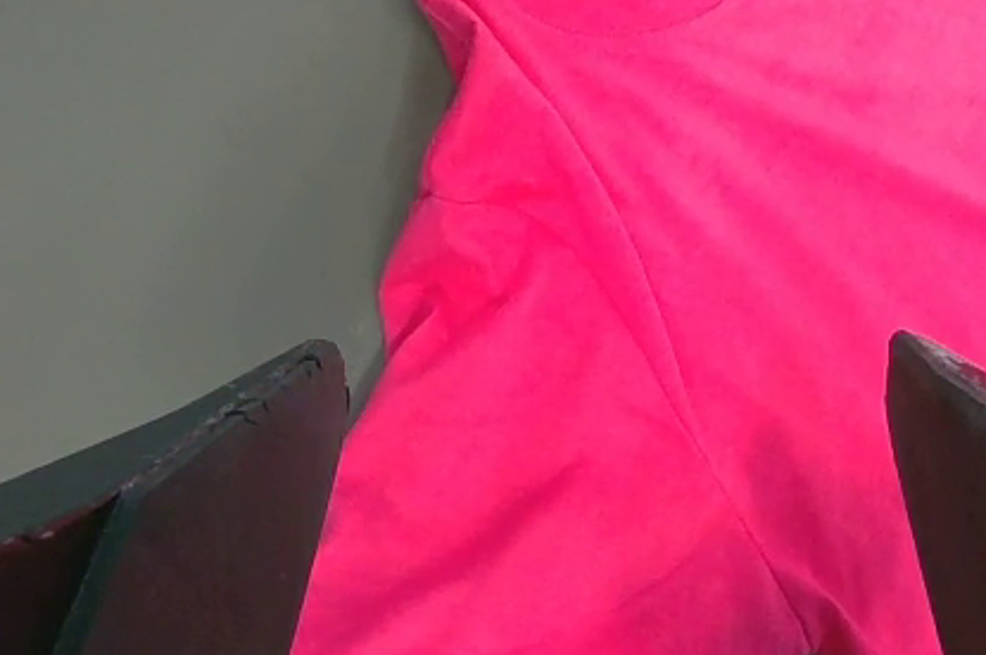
What left-right shift would put the TCP in line with the red cloth at 934,67 (cm)?
13.6 cm right
What's the remaining forward stroke to the red cloth at 934,67 (cm)?
roughly 22.9 cm
